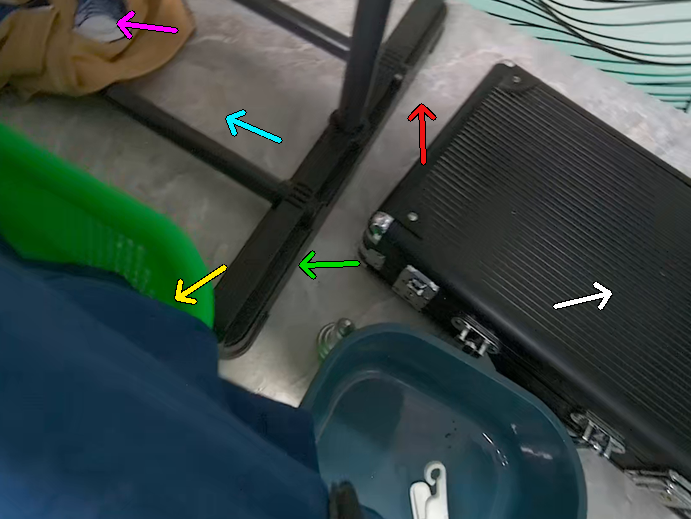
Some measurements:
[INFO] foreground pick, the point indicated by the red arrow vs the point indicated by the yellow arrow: The point indicated by the yellow arrow
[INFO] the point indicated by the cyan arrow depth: 0.387 m
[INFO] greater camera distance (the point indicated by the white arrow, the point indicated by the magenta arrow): The point indicated by the magenta arrow
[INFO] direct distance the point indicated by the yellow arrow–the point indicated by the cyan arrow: 0.206 m
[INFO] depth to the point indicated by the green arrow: 0.344 m
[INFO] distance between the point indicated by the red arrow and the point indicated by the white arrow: 0.226 m
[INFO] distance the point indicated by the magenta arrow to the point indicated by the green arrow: 0.271 m
